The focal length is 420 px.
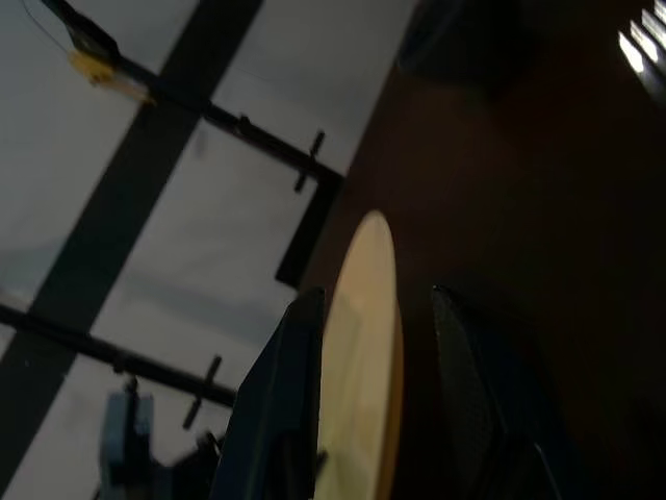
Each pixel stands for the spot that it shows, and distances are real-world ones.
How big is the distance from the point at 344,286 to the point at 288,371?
238 mm

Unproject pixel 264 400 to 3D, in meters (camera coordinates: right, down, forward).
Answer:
(-0.011, 0.026, 0.070)

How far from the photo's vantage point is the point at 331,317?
0.316 metres

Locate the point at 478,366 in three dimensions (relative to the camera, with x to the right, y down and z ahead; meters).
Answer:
(0.026, 0.022, 0.077)

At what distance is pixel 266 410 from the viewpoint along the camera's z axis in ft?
0.222

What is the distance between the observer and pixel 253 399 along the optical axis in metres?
0.072

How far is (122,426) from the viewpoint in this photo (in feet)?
0.805

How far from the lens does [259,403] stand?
7.0 centimetres

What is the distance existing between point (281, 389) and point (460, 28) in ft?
0.863

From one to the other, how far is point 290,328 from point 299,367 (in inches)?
0.42

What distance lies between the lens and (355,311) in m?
0.282

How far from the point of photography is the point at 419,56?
0.931 feet

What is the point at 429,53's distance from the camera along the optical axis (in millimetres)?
274

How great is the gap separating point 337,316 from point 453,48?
19.7 cm

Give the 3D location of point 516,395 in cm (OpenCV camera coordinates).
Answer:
(3.2, 2.6, 7.3)

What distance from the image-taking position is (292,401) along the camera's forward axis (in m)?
0.069
